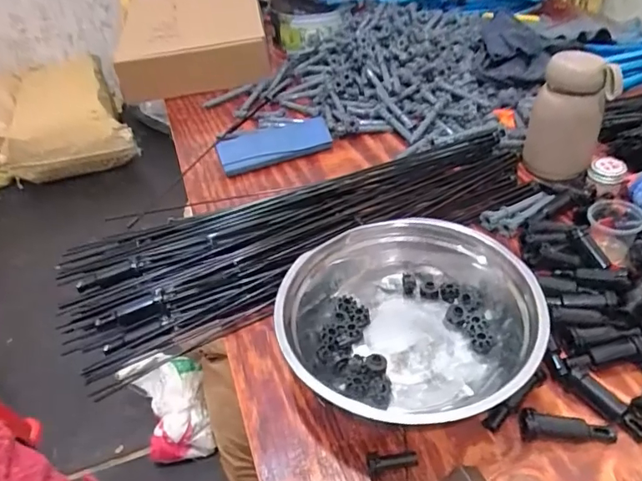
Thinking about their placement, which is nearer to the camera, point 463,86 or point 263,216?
point 263,216

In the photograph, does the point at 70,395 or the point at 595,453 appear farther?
the point at 70,395

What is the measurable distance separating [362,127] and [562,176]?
291 millimetres

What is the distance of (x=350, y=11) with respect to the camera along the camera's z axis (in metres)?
1.019

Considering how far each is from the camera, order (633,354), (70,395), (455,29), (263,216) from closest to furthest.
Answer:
(633,354) → (263,216) → (455,29) → (70,395)

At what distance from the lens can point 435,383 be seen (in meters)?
0.431

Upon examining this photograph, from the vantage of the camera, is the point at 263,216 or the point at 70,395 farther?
the point at 70,395

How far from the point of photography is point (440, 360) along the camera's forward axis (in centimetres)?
44.5

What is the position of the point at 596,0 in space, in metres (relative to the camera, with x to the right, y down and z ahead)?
(1.119, -0.975, 2.019)

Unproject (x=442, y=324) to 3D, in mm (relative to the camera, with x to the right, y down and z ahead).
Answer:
(116, 81, 477)

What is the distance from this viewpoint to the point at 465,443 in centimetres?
39.0

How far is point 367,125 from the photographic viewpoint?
77.6 centimetres

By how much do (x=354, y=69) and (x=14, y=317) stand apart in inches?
67.52

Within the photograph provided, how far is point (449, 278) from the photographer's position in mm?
502

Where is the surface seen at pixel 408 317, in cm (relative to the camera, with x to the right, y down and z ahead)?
(8.7, 7.7, 49.5)

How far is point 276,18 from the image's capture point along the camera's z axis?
1.039 metres

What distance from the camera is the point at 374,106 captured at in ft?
2.611

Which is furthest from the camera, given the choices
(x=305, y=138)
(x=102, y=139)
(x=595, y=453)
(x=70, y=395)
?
(x=102, y=139)

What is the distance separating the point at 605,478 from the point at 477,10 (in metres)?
0.935

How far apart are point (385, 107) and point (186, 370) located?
2.749 ft

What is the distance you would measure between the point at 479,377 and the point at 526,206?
0.814ft

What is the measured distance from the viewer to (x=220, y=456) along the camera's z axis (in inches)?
44.63

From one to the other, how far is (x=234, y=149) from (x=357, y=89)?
244 millimetres
